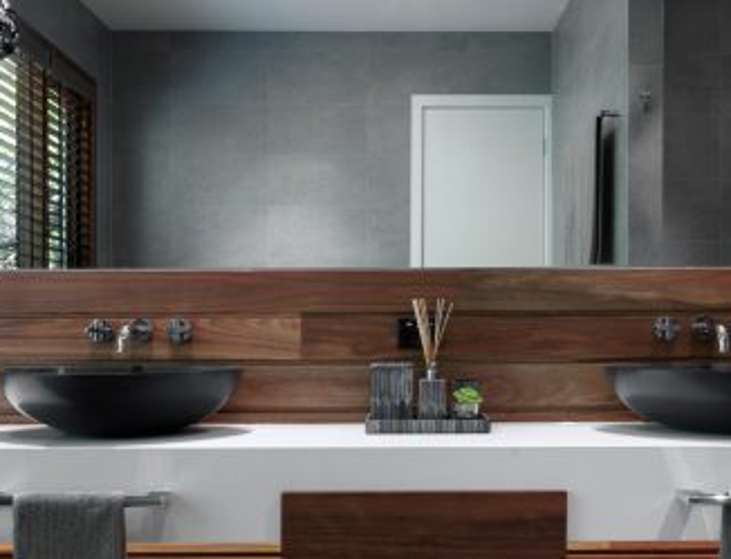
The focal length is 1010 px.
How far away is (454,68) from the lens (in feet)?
8.59

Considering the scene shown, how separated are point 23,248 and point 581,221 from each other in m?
1.45

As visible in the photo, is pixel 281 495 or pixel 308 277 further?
pixel 308 277

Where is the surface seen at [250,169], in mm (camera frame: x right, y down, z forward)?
(-292, -276, 2608)

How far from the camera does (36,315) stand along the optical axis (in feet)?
8.82

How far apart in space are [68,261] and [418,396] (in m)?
0.98

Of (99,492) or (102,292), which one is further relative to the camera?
(102,292)

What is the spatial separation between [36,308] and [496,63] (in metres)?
1.35

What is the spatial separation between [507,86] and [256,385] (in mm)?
1007

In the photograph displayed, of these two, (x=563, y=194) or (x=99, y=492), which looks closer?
(x=99, y=492)

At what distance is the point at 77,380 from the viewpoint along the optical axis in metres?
2.16

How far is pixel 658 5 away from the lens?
8.47ft

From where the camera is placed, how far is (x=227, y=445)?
2.04 meters

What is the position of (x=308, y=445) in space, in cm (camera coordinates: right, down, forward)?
(-12, 34, 202)

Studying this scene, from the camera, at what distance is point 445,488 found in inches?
76.9

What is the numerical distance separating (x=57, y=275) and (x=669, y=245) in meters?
1.60

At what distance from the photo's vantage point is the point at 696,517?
196 cm

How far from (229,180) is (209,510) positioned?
947mm

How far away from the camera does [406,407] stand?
245 cm

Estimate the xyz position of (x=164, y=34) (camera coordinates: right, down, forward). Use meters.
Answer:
(-0.50, -0.61, 2.62)

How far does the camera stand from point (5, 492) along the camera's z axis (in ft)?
6.56
